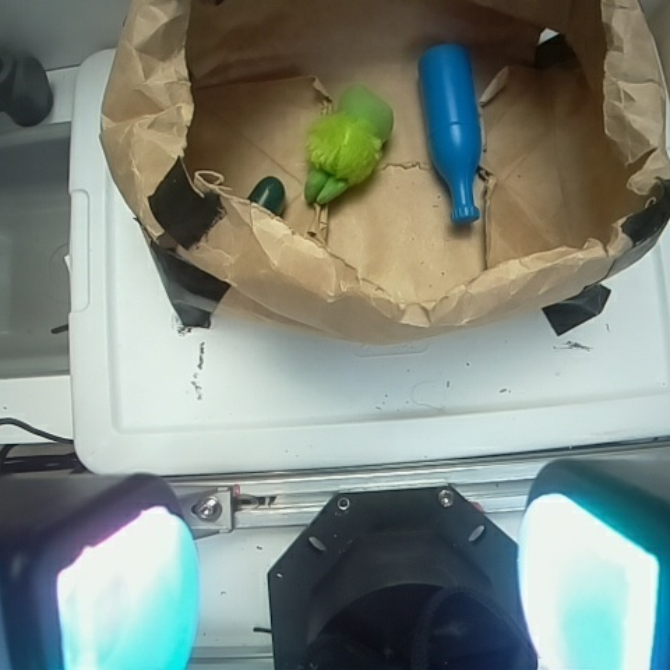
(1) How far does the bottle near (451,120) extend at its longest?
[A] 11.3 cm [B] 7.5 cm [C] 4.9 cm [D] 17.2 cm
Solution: A
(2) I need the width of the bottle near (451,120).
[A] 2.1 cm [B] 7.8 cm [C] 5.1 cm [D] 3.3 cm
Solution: D
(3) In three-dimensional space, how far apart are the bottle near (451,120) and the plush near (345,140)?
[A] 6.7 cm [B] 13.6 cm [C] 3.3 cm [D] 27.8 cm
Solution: A
